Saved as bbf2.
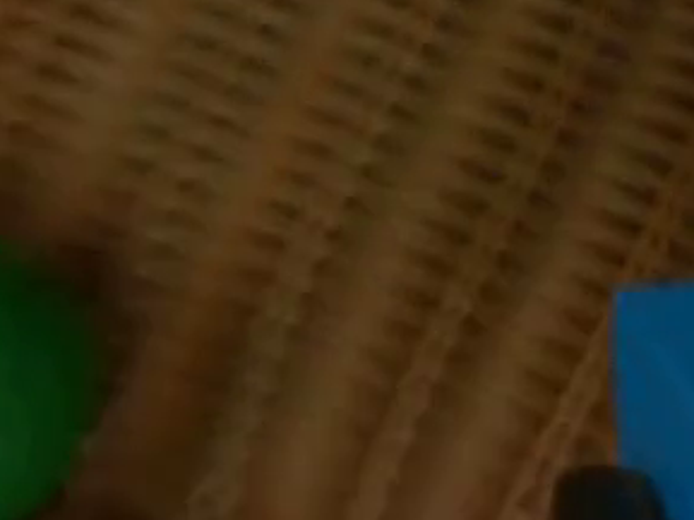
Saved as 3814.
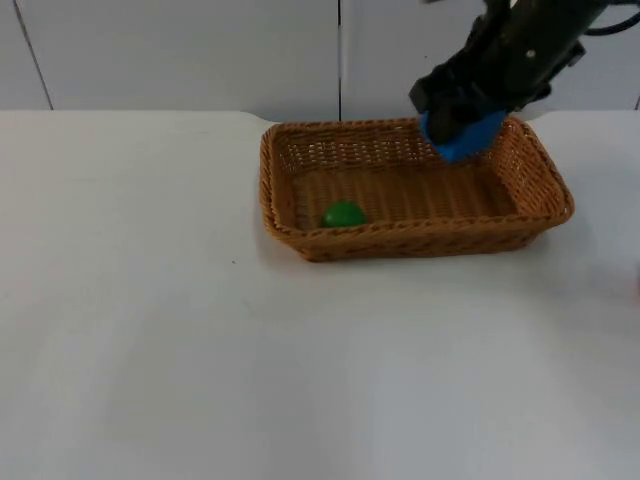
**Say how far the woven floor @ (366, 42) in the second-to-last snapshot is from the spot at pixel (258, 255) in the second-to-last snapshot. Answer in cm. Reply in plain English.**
I'd say 3.8 cm.

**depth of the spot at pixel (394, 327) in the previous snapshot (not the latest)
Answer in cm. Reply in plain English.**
Approximately 22.6 cm.

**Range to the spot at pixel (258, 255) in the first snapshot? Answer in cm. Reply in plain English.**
That's 22.9 cm.

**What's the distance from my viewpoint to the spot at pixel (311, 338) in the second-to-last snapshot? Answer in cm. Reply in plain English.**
The spot at pixel (311, 338) in the second-to-last snapshot sits about 22.6 cm away.

